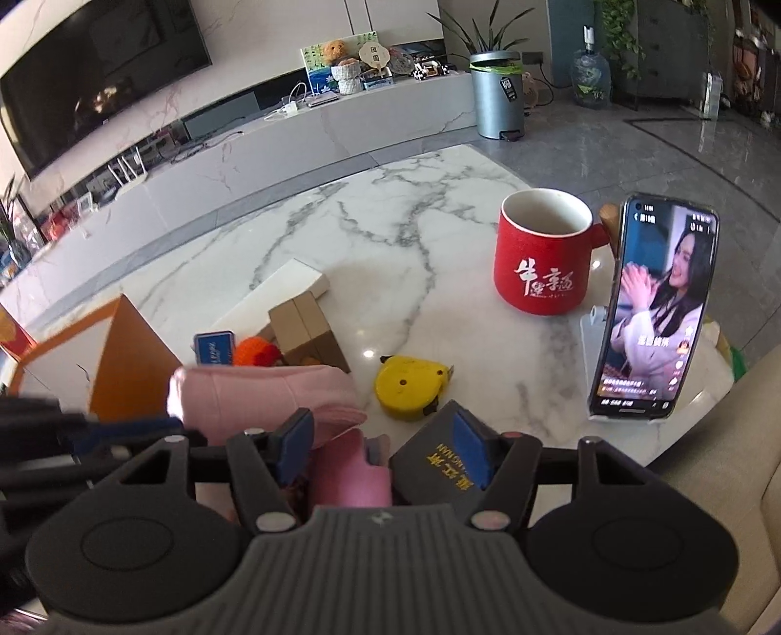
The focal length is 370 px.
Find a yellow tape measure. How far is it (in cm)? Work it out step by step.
Position in the image: (410, 391)
Edges: (374, 381), (441, 395)
Span in pixels = sqrt((441 - 374)^2 + (395 - 381)^2) = 68 px
Physical span ≈ 5.5 cm
Distance = focal length * physical span / span in pixels = 370 * 5.5 / 68 = 29.9 cm
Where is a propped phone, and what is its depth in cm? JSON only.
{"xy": [654, 313], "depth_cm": 18.9}
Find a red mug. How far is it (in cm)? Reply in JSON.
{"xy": [542, 264], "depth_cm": 27.5}
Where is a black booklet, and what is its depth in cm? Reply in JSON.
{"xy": [440, 464], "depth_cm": 22.3}
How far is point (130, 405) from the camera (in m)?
0.25
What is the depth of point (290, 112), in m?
1.49
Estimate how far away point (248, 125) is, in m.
1.52
